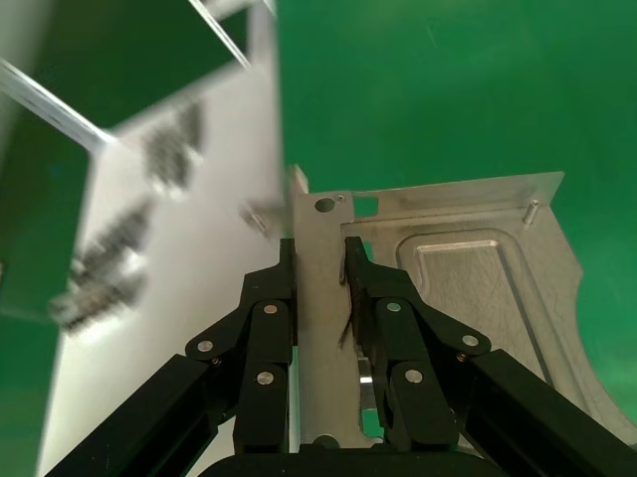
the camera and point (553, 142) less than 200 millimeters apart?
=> no
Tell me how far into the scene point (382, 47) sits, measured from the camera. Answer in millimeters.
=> 382 millimeters
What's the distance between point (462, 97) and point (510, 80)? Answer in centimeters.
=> 3.4 centimeters
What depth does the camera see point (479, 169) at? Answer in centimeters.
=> 30.9 centimeters
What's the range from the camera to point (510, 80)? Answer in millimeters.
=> 323 millimeters
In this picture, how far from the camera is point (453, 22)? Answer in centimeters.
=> 36.0 centimeters
